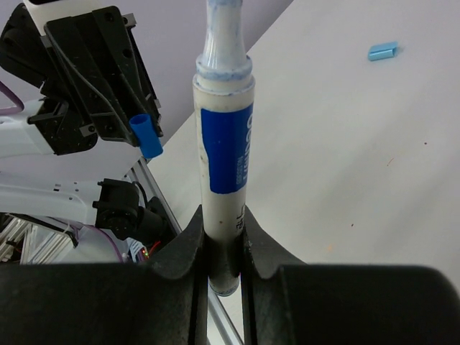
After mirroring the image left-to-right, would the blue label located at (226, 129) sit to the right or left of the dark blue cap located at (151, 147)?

left

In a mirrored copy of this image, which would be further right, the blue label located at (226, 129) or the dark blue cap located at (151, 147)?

the dark blue cap

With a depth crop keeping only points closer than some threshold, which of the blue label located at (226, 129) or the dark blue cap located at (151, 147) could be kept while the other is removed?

the blue label

